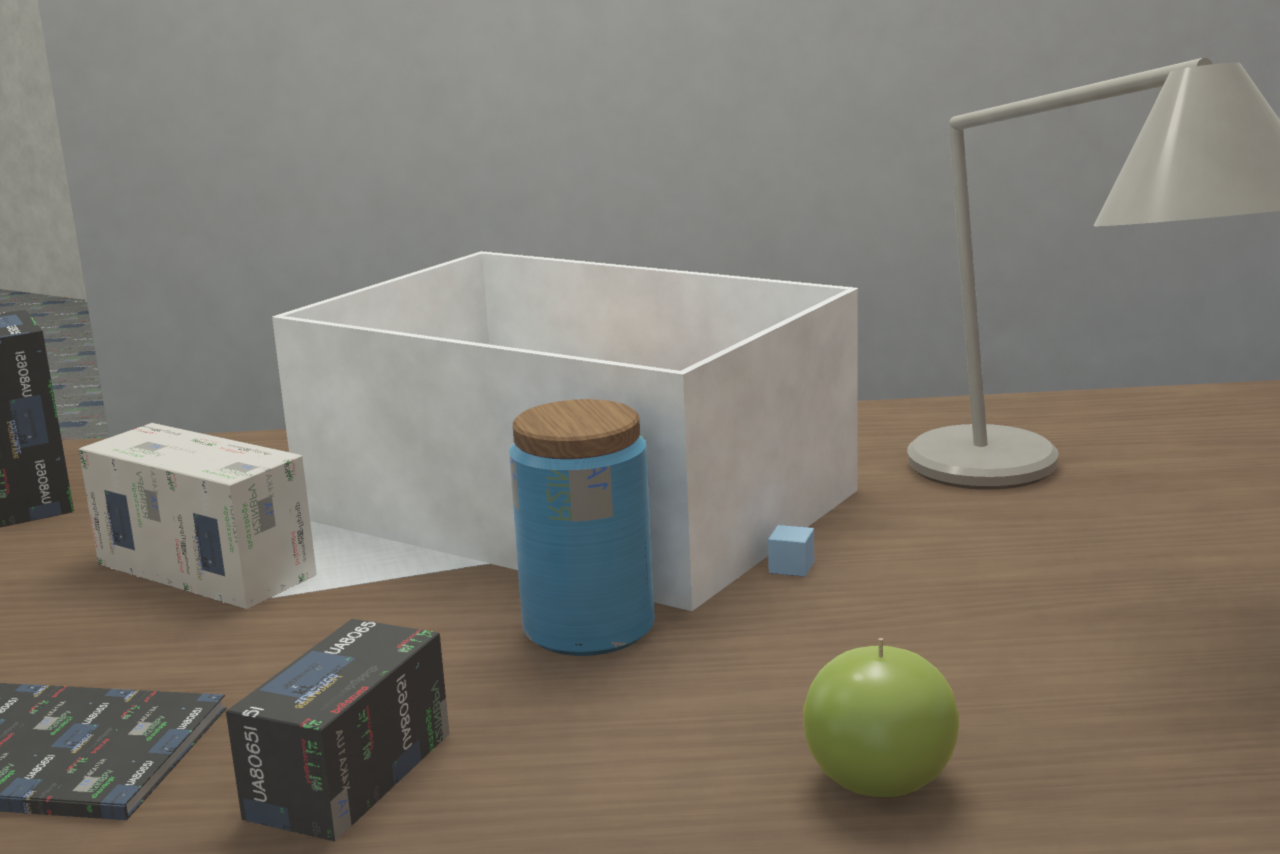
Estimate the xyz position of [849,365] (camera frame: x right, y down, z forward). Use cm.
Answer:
(16.6, -4.9, 120.9)

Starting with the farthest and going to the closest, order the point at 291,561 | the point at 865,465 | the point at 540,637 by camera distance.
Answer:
the point at 865,465, the point at 291,561, the point at 540,637

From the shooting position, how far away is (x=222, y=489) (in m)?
1.063

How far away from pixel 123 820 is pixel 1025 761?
49.7cm

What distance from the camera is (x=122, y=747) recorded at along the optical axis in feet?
2.921

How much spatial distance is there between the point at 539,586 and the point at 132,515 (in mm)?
347

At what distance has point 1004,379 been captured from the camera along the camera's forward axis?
1.739 m

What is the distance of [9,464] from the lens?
1256 millimetres

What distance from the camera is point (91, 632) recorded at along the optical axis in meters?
1.064

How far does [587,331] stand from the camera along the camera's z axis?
53.40 inches

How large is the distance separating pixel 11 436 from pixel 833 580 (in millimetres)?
680

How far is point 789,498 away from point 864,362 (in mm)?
607

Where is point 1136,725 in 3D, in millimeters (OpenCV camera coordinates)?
(286, 172, 880)

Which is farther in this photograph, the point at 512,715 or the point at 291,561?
the point at 291,561

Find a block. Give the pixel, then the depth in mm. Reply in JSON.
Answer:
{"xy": [791, 550], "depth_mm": 1095}

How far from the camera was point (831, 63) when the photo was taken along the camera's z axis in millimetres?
1625

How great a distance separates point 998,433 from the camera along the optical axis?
1320 mm

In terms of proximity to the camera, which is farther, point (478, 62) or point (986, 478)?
point (478, 62)

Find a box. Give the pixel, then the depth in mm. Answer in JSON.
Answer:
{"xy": [200, 513], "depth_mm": 1085}
